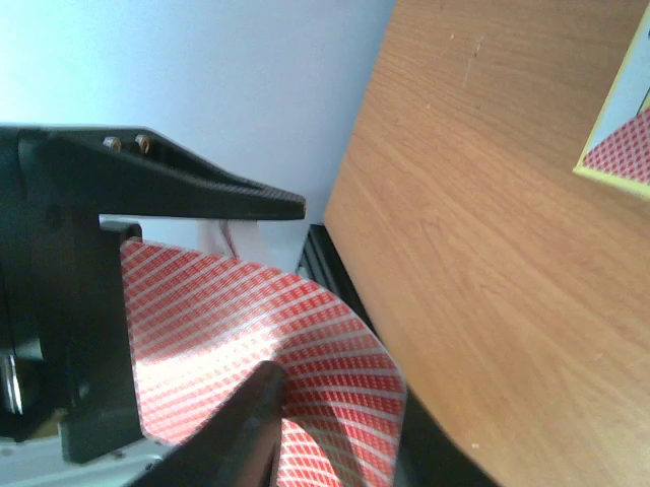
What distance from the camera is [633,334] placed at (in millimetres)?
174

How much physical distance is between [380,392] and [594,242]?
0.558 ft

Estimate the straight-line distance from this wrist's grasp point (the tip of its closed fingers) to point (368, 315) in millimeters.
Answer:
312

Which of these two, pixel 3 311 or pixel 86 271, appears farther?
pixel 86 271

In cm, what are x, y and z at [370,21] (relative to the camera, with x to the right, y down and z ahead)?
(5.1, -25.1, 44.8)

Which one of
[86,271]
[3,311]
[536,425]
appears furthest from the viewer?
[536,425]

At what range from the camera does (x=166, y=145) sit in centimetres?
15.2

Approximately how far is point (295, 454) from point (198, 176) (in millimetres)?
104

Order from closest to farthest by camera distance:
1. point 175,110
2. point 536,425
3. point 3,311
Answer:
point 3,311 < point 536,425 < point 175,110

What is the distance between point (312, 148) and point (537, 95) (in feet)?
1.072

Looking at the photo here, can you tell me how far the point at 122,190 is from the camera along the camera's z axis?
4.51 inches

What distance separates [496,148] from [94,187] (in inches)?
9.27

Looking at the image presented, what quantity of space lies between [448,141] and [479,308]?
0.131 m

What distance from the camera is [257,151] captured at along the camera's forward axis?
51.0 centimetres

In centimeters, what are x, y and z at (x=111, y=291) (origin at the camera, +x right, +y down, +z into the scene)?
(-8.2, 1.9, 15.1)

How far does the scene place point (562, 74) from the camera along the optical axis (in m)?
0.218

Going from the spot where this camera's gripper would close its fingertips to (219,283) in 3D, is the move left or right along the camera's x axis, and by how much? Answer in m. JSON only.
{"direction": "left", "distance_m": 0.026}

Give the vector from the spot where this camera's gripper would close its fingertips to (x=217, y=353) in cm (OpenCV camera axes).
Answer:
(-2.7, -0.7, 0.2)

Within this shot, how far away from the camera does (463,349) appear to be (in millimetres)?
272

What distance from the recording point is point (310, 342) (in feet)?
0.284

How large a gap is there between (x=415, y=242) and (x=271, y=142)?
0.847ft

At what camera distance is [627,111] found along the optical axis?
165 millimetres

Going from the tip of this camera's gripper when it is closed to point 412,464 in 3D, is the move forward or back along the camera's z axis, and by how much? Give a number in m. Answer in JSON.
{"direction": "back", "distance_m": 0.041}

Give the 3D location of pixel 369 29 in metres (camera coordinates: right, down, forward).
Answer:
(0.050, -0.244, 0.453)

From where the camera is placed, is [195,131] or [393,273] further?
[195,131]

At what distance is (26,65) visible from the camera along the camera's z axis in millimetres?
403

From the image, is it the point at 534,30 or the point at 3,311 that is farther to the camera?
the point at 534,30
